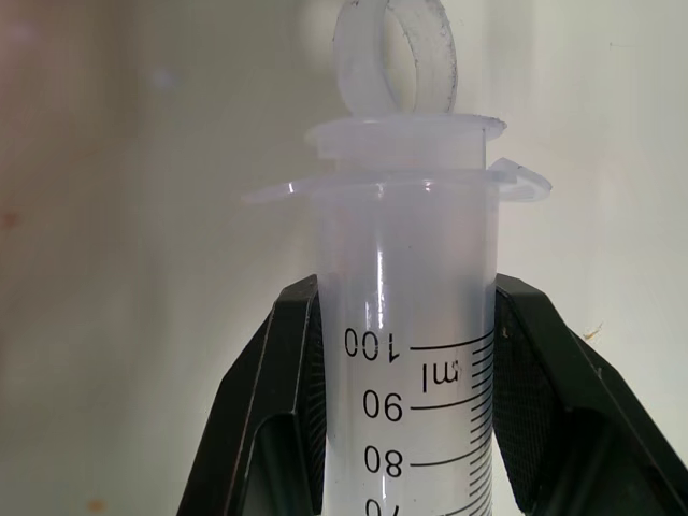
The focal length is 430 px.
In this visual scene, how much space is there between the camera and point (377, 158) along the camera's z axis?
73 millimetres

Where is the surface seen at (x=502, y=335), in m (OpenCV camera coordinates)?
(0.030, 0.014, 0.077)

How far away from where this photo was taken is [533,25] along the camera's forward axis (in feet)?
0.401

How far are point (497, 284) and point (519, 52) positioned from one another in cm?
7.9

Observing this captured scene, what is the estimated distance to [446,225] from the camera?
0.238ft

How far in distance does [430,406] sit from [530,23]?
11.2cm

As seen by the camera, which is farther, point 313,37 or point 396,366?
point 313,37

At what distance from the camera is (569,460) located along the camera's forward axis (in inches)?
2.39

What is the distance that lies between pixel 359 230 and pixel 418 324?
0.062 ft

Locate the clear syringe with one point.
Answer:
(414, 355)

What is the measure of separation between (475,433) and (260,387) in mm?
41

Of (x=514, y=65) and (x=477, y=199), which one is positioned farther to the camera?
(x=514, y=65)

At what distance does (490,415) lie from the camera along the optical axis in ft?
0.263

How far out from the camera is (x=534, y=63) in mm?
123

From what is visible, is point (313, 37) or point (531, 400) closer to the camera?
point (531, 400)

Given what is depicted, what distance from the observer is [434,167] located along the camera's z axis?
72 millimetres

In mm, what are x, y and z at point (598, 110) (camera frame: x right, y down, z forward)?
(78, -44, 128)

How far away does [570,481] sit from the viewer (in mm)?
62
